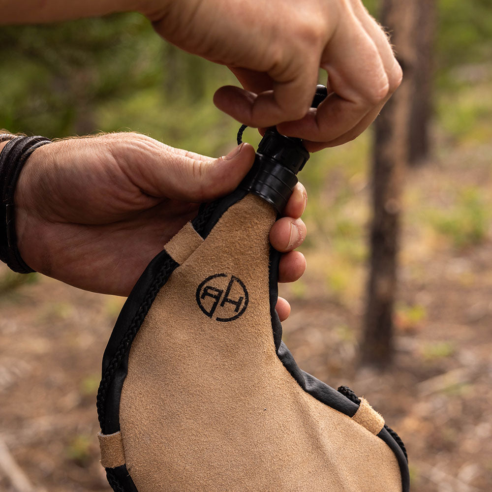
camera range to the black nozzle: 39.8 cm.
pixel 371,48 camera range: 35.5 cm.
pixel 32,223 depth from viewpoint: 48.3 cm.
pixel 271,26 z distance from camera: 33.5 cm.
